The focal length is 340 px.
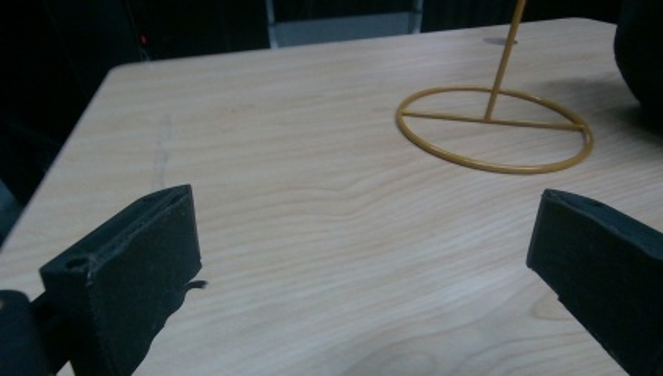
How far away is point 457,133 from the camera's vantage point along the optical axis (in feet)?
0.929

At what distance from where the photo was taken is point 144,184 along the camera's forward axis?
24.0 centimetres

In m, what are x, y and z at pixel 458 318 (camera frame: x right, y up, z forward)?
(0.058, -0.059, 0.151)

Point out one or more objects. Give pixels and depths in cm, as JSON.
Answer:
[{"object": "cap", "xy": [641, 55], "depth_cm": 25.5}]

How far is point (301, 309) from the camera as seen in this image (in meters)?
0.157

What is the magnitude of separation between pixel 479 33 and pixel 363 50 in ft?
0.697

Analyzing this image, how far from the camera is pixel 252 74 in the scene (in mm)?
417

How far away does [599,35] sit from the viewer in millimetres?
524

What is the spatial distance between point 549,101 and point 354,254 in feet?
0.874

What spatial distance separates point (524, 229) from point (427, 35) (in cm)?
44.8

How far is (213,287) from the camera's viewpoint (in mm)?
168

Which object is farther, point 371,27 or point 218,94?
point 371,27

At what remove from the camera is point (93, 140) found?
0.961ft

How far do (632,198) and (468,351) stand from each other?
167 mm

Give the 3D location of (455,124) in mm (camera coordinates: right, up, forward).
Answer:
(111, 55, 297)

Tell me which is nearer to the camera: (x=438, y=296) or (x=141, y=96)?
(x=438, y=296)

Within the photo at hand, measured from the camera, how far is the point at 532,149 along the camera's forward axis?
10.29 inches

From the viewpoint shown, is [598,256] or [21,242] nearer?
[598,256]
